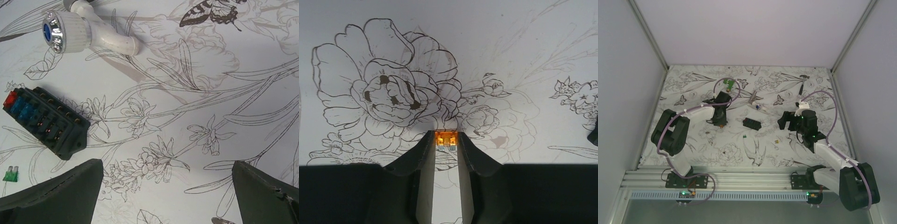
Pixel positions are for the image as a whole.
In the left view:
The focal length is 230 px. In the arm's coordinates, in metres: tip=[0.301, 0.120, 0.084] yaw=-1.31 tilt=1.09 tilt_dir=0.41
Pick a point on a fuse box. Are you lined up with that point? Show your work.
Fuse box: at (46, 121)
Spot straight below the gripper: (186, 171)
Error right in the picture ~ -0.147 m
Error up in the picture ~ 0.054 m
Picture right, in the arm's axes = (cos(yaw), sin(yaw)) = (cos(-1.31), sin(-1.31)) = (0.258, -0.966)
Picture up, in the arm's axes = (-sin(yaw), cos(yaw)) = (0.966, 0.258)
Move = error right * picture right + error up * picture up = -0.147 * (0.258, -0.966) + 0.054 * (0.966, 0.258) = (0.014, 0.156) m
Goal = tip + move = (0.301, 0.120) + (0.014, 0.156) = (0.315, 0.276) m
Length of the move = sqrt(0.014**2 + 0.156**2) = 0.157 m
Lined up (within 0.02 m)? 0.157 >= 0.02, so no
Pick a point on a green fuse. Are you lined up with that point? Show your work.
Green fuse: at (10, 173)
Spot straight below the gripper: (186, 171)
Error right in the picture ~ -0.225 m
Error up in the picture ~ 0.000 m
Picture right, in the arm's axes = (cos(yaw), sin(yaw)) = (cos(-1.31), sin(-1.31)) = (0.258, -0.966)
Picture up, in the arm's axes = (-sin(yaw), cos(yaw)) = (0.966, 0.258)
Move = error right * picture right + error up * picture up = -0.225 * (0.258, -0.966) + 0.000 * (0.966, 0.258) = (-0.058, 0.217) m
Goal = tip + move = (0.301, 0.120) + (-0.058, 0.217) = (0.243, 0.337) m
Length of the move = sqrt((-0.058)**2 + 0.217**2) = 0.225 m
Lined up (within 0.02 m)? 0.225 >= 0.02, so no
